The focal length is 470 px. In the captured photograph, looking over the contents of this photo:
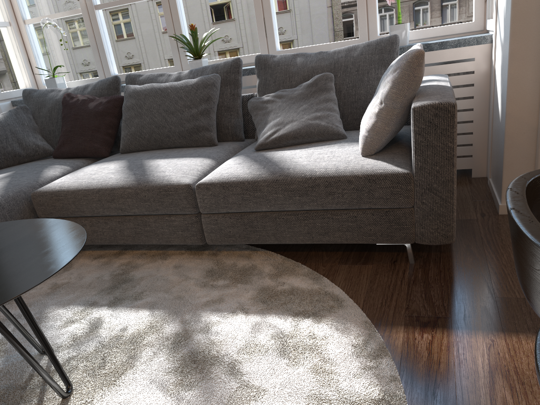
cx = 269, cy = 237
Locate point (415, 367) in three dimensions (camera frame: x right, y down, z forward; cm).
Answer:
(43, 38, 137)

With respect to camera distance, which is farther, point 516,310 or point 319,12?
point 319,12

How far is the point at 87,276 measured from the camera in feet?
7.50

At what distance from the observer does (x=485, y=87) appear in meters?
2.66

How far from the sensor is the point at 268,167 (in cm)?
208

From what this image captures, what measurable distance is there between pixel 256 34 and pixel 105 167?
191ft

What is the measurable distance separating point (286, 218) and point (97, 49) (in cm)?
255

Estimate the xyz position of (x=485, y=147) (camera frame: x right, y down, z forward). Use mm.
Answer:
(1292, -536, 2790)

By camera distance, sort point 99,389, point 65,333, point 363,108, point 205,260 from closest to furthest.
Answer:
point 99,389 → point 65,333 → point 205,260 → point 363,108

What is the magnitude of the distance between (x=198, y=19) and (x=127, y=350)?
203 ft

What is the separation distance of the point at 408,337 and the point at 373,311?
194 mm

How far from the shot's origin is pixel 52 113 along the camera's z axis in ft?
10.4

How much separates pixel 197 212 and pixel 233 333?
28.5 inches

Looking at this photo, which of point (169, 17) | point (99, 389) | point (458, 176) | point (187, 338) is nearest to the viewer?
point (99, 389)

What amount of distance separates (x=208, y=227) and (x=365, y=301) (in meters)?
0.82

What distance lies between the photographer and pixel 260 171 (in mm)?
2063

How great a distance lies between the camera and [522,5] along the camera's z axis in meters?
1.94

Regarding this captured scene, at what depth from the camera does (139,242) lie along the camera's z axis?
2.33 metres

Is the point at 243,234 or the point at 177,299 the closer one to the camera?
the point at 177,299

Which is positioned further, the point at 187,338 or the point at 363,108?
the point at 363,108

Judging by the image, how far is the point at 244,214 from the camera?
2090mm

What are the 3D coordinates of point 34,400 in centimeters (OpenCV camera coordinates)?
(-74, 51, 146)

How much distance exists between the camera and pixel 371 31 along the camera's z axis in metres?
3.01
